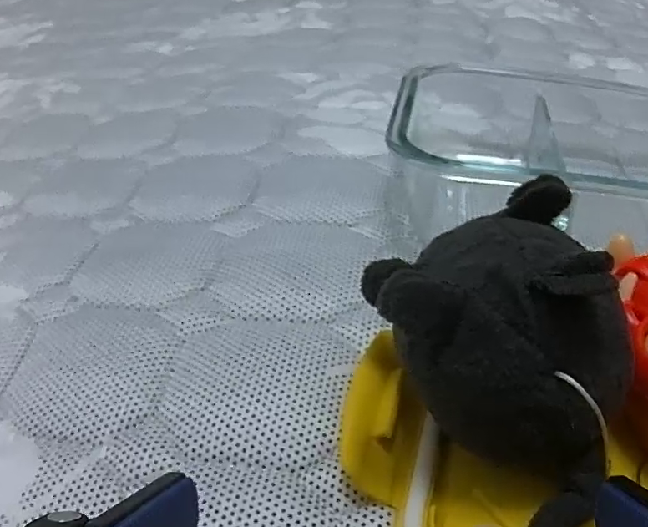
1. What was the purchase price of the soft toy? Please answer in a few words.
The photo cannot show that.
2. Work out how far the black plush seen at 507,352 is from pixel 368,325. Give it in inches. Round it. Return JSON.
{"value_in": 4}
3. What distance is the black plush seen at 507,352 from the camera at? Give it in inches. Round it. Return JSON.
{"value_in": 6}
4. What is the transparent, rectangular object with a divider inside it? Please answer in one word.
Container
5. Pixel 239,436 vs pixel 12,327: is the first one farther from the camera? Return JSON.
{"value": false}
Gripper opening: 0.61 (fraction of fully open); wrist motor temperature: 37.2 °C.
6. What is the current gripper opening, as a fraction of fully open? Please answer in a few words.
0.61 of fully open.
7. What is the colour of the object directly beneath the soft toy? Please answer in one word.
Yellow
